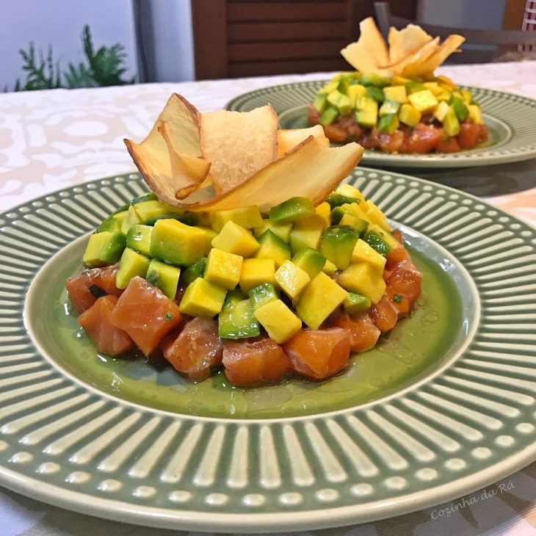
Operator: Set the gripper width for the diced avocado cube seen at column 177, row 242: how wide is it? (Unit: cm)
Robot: 1.8
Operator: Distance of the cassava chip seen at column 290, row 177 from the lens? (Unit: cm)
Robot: 40.2
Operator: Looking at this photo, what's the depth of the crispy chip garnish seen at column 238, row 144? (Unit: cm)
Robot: 42.3
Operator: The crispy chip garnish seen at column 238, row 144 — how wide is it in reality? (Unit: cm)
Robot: 3.7
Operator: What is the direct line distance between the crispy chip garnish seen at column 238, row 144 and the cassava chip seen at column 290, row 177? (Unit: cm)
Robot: 3.6
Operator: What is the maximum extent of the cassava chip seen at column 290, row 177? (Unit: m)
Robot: 0.086
